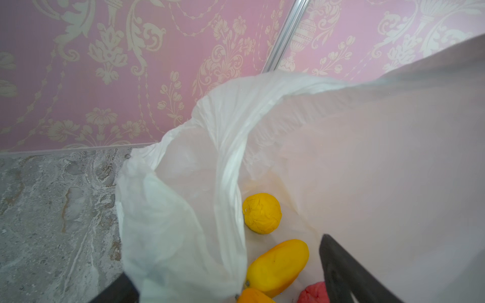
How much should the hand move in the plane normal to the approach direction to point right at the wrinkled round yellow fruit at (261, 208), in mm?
Right: 30 millimetres, down: 117 millimetres
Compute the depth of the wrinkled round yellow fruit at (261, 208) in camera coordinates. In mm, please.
277 millimetres
